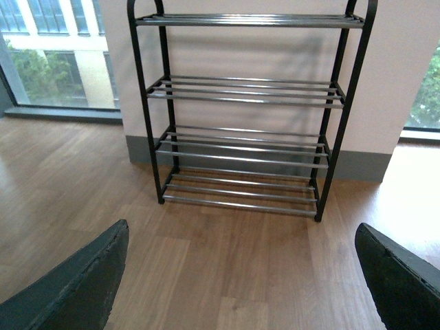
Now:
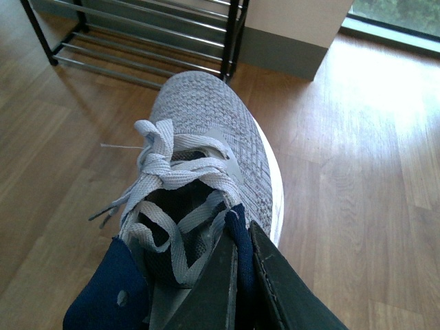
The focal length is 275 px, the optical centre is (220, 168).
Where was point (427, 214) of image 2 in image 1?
out of view
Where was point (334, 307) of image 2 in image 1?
out of view
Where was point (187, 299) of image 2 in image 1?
on the gripper
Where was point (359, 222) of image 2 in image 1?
hidden
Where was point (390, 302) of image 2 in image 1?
out of view
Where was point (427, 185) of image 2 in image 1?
out of view
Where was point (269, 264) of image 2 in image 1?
on the gripper
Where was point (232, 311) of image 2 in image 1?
on the gripper
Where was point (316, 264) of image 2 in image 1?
out of view
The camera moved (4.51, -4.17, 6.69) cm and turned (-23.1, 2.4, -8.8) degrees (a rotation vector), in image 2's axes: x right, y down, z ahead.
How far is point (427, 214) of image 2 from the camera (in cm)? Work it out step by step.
Match in image 1: out of view, so can't triangulate
Depth by eye ≈ 70.4 cm
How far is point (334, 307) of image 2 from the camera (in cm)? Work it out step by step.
Match in image 1: out of view, so can't triangulate
Depth by eye ≈ 54.1 cm
